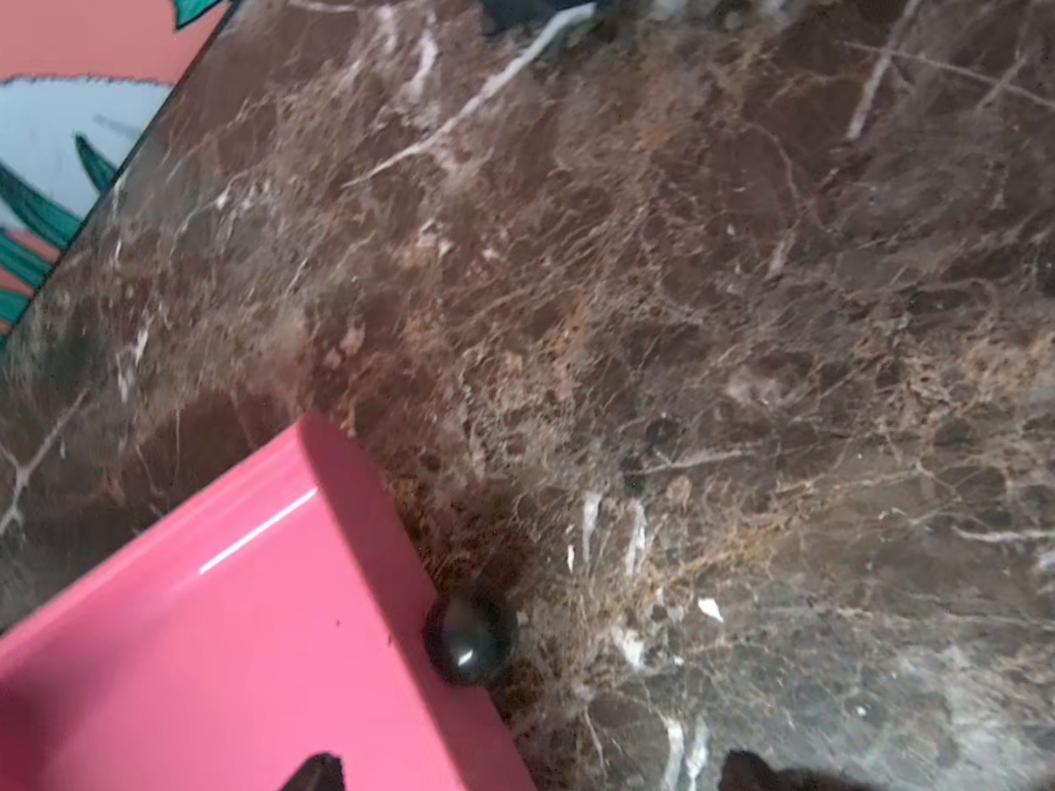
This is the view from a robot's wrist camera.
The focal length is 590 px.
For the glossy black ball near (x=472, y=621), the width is 1.1 in.
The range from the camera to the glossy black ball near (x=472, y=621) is 7.2 in.
